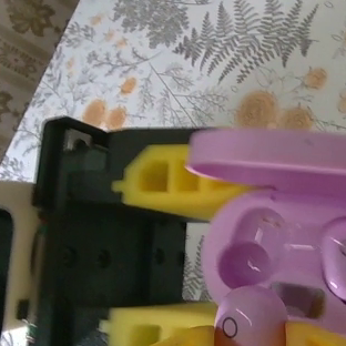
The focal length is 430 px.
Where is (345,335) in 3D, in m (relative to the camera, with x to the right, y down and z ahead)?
(0.045, 0.042, 0.106)

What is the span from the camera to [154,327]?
0.435 feet

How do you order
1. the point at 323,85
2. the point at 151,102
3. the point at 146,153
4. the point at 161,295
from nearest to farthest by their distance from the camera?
the point at 146,153 < the point at 161,295 < the point at 323,85 < the point at 151,102

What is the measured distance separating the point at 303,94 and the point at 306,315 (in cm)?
25.9

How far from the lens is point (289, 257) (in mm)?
116

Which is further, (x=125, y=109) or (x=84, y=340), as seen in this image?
(x=125, y=109)

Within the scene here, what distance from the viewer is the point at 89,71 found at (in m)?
0.547

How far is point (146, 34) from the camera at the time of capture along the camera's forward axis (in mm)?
497

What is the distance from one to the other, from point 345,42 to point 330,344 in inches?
12.04

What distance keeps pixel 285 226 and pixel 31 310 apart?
0.301 feet

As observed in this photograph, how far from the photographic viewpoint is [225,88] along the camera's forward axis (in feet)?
1.300

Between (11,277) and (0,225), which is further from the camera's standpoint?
(11,277)

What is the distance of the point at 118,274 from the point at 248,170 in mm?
81

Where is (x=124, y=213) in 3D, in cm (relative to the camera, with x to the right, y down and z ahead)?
(-1.8, 1.6, 17.0)

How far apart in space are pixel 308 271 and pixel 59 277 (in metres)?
0.084

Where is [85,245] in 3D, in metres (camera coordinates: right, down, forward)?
(-0.030, 0.026, 0.159)

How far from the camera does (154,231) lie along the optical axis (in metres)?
0.180

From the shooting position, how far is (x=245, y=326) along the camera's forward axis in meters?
0.085

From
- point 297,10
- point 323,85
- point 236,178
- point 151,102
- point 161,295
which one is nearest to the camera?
point 236,178

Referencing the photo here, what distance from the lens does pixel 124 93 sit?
489mm

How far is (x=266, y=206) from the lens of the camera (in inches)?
4.72

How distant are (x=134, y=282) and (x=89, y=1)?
1.692 ft

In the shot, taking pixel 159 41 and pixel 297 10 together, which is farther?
pixel 159 41
